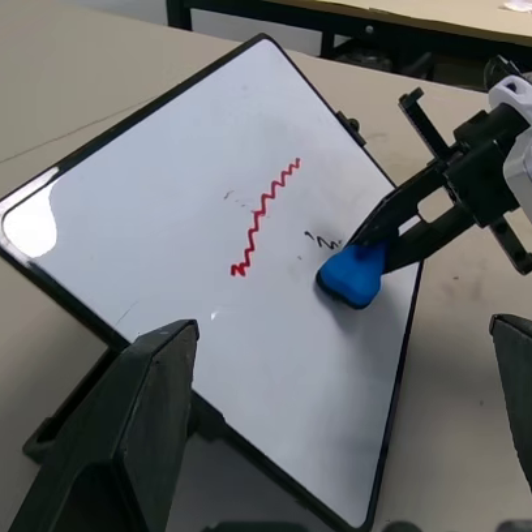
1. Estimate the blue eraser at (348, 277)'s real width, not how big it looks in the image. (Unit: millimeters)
roughly 17mm
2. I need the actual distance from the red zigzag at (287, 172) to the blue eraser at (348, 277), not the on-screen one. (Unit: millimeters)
roughly 45mm
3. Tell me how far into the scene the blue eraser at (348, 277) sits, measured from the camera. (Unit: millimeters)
roughly 160mm
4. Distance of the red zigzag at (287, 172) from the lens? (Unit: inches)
roughly 6.9in
